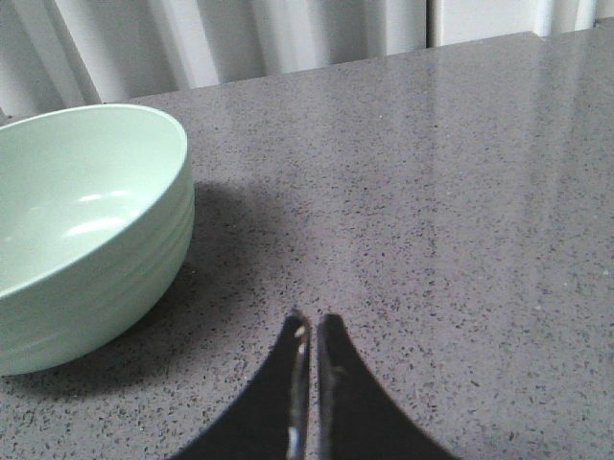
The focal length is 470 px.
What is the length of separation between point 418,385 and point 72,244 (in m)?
0.26

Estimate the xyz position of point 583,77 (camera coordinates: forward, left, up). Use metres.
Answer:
(0.463, -0.267, 0.140)

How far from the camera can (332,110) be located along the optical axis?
0.49 metres

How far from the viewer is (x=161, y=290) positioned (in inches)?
10.56

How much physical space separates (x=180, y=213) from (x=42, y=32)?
1.558 ft

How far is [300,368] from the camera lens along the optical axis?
8.7cm

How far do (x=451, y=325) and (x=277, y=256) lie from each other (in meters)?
0.12

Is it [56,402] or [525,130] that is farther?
[525,130]

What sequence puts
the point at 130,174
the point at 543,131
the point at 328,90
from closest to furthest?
the point at 130,174, the point at 543,131, the point at 328,90

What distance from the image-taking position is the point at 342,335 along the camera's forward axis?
3.95 inches

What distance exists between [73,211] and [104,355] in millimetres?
128

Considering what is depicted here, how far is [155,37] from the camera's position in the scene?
1.934 feet

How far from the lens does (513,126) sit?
412mm

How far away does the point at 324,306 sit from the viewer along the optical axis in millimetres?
284

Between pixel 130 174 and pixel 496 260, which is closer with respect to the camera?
pixel 496 260

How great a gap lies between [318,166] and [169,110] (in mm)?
242

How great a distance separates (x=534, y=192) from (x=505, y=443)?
19.2cm

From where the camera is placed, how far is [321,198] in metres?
0.37

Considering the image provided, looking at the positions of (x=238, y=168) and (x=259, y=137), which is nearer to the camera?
(x=238, y=168)

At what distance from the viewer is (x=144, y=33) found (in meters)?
0.59

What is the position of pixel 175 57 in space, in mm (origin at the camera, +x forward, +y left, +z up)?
(602, 173, 206)

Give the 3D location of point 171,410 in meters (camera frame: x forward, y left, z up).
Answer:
(0.243, 0.072, -0.098)

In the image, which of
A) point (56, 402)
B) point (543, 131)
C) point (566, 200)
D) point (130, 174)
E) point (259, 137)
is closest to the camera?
point (56, 402)
